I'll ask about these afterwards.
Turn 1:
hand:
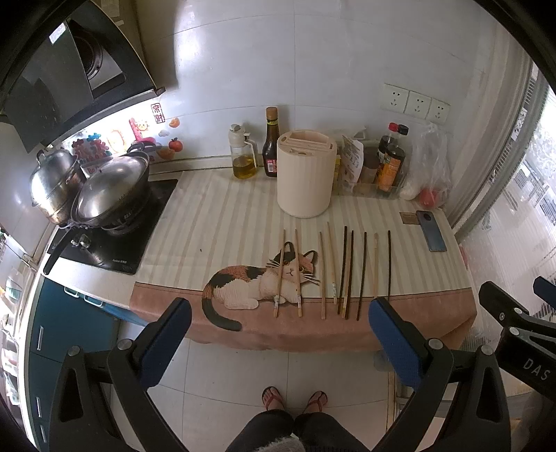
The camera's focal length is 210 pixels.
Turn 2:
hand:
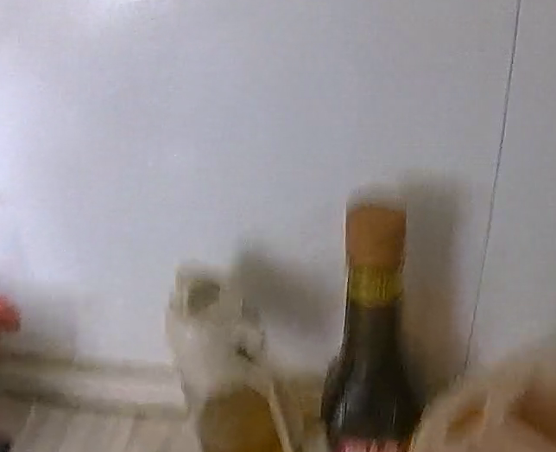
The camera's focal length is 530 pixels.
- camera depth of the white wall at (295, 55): 11 inches.
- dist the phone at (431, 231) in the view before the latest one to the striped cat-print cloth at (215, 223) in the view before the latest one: 24 inches.
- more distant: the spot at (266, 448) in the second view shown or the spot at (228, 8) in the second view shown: The spot at (266, 448) in the second view shown.
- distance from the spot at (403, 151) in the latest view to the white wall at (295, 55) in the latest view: 3 inches.
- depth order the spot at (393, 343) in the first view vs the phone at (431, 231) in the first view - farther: The phone at (431, 231) in the first view.
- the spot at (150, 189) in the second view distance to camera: 13 inches.
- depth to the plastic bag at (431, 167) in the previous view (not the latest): 19 inches.
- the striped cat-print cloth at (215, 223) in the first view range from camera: 22 inches.
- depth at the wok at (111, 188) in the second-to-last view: 18 inches.
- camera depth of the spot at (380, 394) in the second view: 12 inches.
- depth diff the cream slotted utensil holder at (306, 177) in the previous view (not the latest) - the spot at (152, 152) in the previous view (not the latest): -8 inches.
